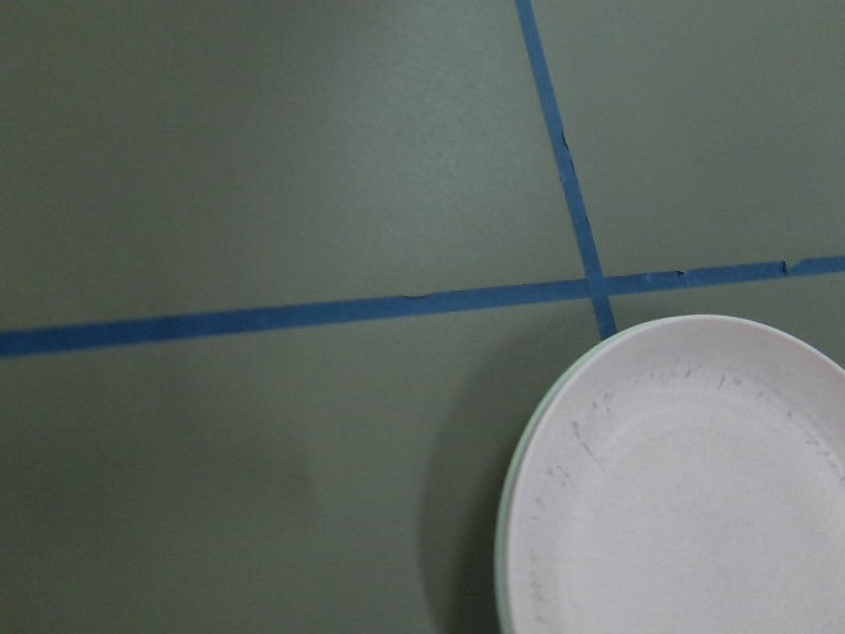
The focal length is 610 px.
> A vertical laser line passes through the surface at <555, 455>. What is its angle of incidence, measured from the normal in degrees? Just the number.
25
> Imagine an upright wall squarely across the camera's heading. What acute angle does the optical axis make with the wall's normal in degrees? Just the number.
69
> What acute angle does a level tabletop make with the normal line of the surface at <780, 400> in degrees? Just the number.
60
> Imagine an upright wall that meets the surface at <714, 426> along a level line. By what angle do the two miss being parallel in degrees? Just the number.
85
